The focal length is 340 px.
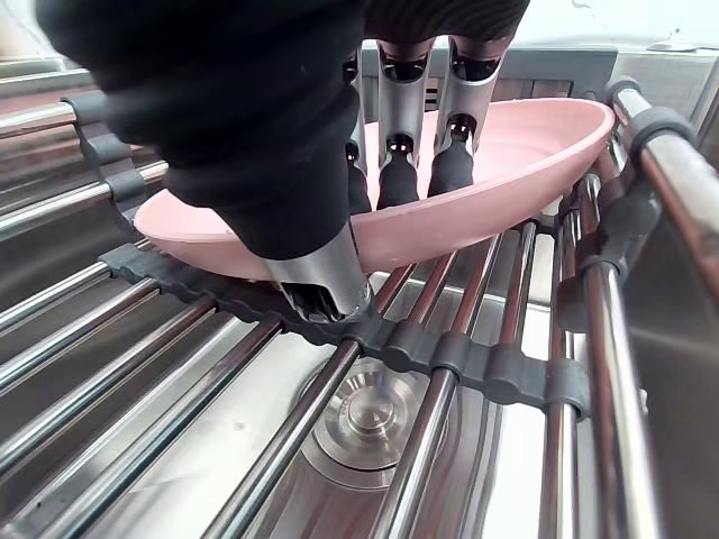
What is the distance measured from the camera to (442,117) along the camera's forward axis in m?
0.145

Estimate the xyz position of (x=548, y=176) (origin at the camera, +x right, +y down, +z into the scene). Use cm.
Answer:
(5.4, -2.9, 9.2)

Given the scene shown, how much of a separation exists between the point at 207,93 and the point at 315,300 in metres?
0.054

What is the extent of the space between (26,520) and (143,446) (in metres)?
0.056

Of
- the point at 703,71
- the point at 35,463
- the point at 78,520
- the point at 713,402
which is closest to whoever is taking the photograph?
the point at 78,520

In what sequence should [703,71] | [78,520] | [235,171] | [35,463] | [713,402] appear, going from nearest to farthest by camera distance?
1. [235,171]
2. [78,520]
3. [35,463]
4. [713,402]
5. [703,71]

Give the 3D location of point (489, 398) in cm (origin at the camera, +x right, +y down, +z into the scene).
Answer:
(4.2, 3.4, 10.2)

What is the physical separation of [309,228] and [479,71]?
0.106 meters

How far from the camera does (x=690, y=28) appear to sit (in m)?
0.268

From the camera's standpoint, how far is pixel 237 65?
1.73 inches

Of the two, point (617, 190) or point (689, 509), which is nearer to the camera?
point (617, 190)

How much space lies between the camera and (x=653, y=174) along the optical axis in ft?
0.232

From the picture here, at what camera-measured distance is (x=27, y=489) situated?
0.407ft

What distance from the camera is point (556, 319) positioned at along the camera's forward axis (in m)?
0.112

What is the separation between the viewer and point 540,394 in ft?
0.293

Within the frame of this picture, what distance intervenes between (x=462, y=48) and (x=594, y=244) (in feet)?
0.255

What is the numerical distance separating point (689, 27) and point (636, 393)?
38.6cm

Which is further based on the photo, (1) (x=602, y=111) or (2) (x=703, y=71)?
(2) (x=703, y=71)

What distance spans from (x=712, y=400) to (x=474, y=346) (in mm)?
156

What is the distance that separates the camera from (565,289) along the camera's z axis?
108 mm

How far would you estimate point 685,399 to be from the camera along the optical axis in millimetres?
178

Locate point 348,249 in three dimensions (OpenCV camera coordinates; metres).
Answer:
(0.000, -0.008, 0.079)

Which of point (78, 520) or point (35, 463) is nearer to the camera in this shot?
point (78, 520)
